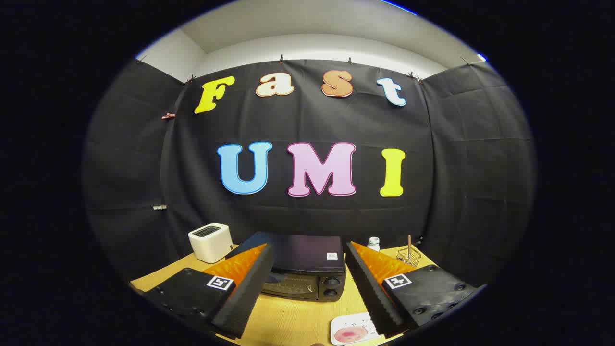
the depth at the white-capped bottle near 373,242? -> about 48 cm
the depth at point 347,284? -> about 44 cm
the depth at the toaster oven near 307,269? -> about 32 cm
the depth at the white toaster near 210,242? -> about 50 cm
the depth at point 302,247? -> about 45 cm
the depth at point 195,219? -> about 79 cm
